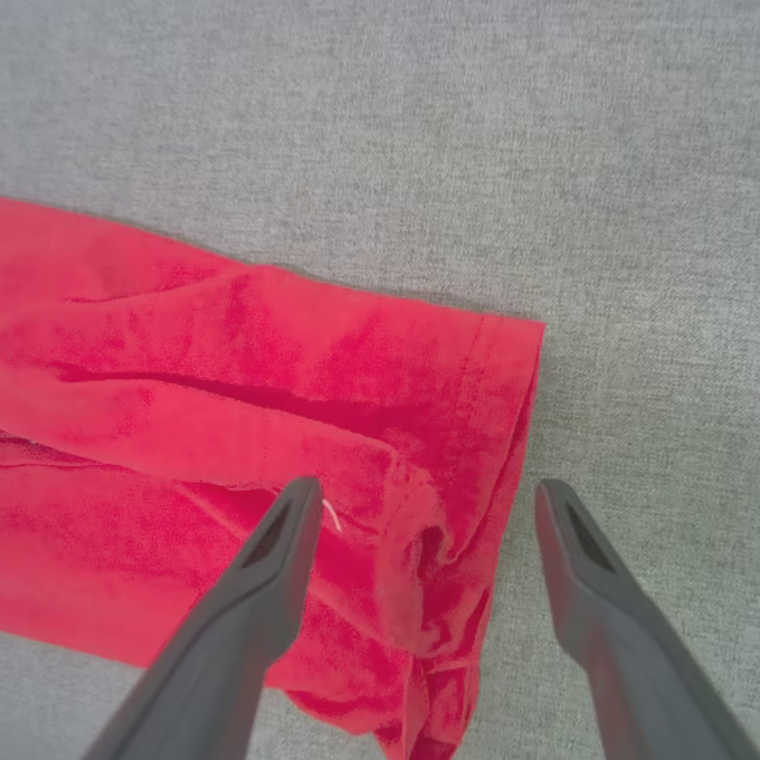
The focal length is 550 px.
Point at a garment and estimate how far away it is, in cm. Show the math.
Position in the image: (31, 393)
Edge pixels: (41, 640), (137, 231)
Size in pixels = sqrt((137 - 41)^2 + (640 - 231)^2) = 420 px
Actual size ≈ 14.1 cm
Distance = focal length * actual size / size in pixels = 550 * 14.1 / 420 = 18.5 cm
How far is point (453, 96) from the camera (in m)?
0.169
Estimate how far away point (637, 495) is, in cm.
15.2
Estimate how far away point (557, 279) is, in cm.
15.9
